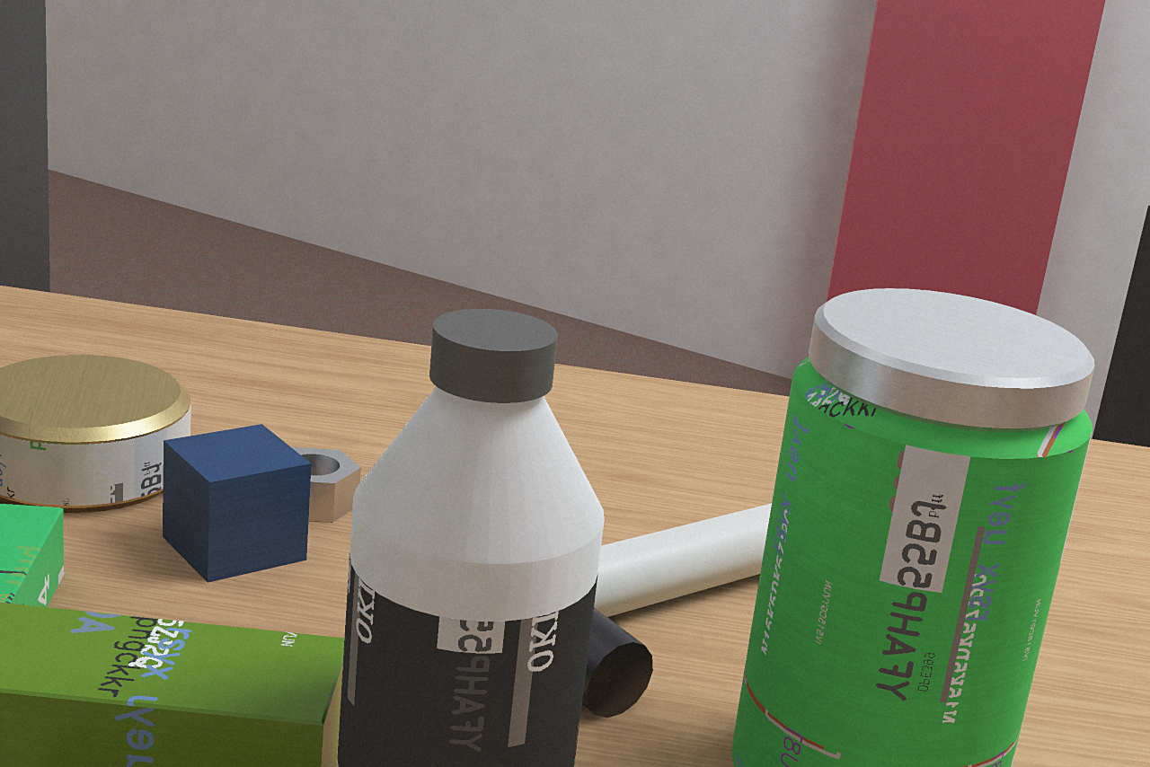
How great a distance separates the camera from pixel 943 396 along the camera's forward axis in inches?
15.63

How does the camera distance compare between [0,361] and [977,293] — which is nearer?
[0,361]

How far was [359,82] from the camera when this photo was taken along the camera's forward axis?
3155 mm

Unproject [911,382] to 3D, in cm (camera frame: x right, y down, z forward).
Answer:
(8.5, 0.0, 39.9)

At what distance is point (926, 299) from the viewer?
1.488ft

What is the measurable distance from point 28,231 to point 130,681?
3.650ft

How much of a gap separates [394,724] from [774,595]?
11.9 cm

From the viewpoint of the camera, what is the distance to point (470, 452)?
1.211 ft

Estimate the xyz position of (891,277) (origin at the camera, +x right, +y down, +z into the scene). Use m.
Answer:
(0.508, -0.169, 2.520)

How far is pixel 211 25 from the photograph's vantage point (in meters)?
3.306

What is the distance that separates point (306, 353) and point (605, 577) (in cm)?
28.5

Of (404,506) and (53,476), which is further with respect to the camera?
(53,476)

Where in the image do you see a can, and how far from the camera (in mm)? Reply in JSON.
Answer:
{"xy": [86, 431], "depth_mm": 584}

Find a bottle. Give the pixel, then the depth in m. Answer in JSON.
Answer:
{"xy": [472, 566], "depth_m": 0.365}

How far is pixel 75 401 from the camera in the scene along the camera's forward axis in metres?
0.606

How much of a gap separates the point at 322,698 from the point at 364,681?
0.040 metres

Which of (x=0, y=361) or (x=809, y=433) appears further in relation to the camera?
(x=0, y=361)

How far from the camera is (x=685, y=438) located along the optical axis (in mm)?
727

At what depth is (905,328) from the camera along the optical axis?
0.426 meters
